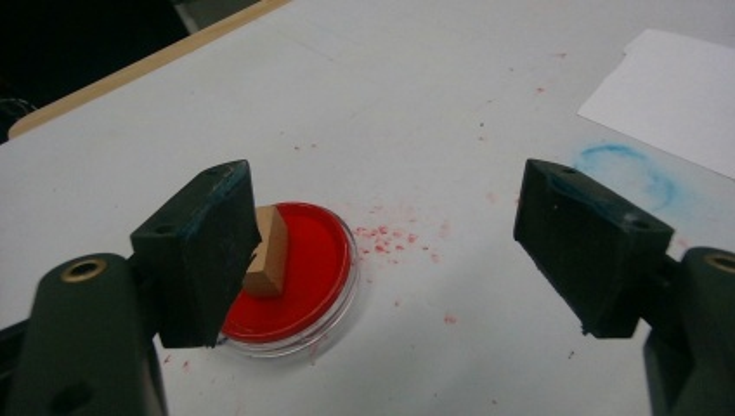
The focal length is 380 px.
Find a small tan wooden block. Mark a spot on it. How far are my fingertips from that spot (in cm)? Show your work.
Where the fingertips would meet: at (384, 191), depth ~ 10.8 cm
Small tan wooden block: at (266, 271), depth ~ 15.3 cm
Forward = object depth - fingertip depth = 15.3 - 10.8 = 4.5 cm
Right of the fingertips ~ -4.6 cm
Down from the fingertips ~ 3.0 cm
Total distance = sqrt(forward**2 + right**2 + down**2) = sqrt(4.5**2 + (-4.6)**2 + 3.0**2) = 7.1 cm
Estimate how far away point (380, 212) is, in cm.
20.9
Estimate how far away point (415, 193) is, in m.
0.213
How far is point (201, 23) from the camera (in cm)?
148.9
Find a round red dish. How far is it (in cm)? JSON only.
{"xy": [269, 319], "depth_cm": 16.4}
